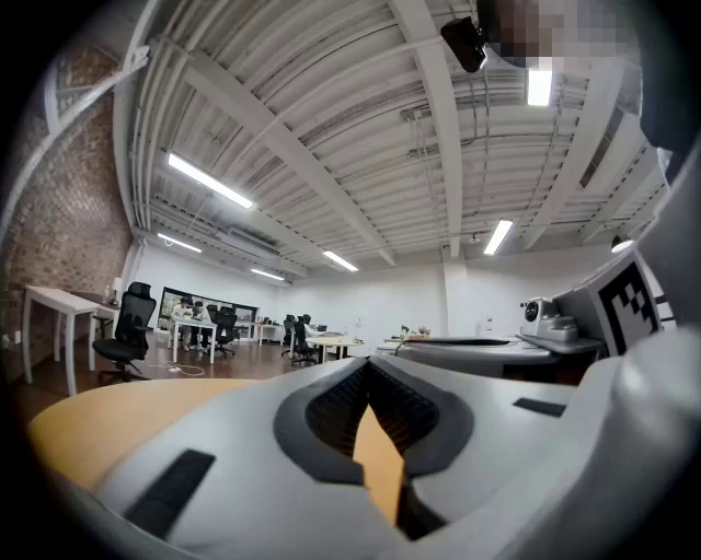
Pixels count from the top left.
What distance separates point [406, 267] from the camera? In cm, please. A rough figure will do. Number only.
409
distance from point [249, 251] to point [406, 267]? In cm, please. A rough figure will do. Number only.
385
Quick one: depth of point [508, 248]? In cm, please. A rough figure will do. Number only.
313
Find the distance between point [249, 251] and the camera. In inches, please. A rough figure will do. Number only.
133
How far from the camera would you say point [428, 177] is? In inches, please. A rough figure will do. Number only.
72
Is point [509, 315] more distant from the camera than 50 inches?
Yes
